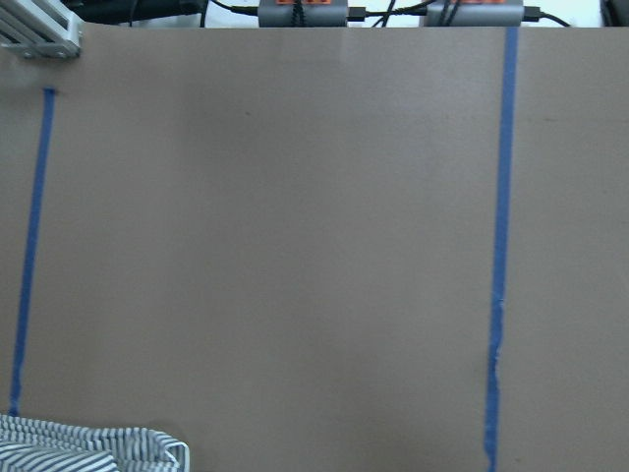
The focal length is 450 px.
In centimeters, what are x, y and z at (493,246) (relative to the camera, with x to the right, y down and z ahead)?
(14.6, 1.0, 37.2)

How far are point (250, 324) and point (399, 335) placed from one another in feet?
0.406

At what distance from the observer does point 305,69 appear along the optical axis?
397 mm

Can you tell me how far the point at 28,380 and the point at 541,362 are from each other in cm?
42.5

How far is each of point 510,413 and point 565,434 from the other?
4.4 cm

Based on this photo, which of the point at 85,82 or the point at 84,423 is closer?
the point at 84,423

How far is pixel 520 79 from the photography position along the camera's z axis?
382 mm

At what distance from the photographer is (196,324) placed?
38.2 centimetres

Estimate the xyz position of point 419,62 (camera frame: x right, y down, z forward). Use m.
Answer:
(0.089, -0.148, 0.390)

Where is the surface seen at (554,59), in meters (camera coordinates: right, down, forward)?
(0.201, -0.147, 0.382)

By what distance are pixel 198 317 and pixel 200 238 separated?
66mm

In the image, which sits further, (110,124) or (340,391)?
(110,124)

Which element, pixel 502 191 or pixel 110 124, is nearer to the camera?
pixel 502 191

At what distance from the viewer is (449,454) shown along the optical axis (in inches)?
14.16

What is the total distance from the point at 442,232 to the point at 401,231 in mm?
34

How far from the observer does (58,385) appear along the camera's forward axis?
1.257ft

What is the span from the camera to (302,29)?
40.1 centimetres

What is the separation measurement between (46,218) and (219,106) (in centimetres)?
18.0

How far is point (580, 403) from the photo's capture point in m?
0.356

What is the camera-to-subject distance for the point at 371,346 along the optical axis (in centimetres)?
37.1

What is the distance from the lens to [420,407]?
14.34 inches
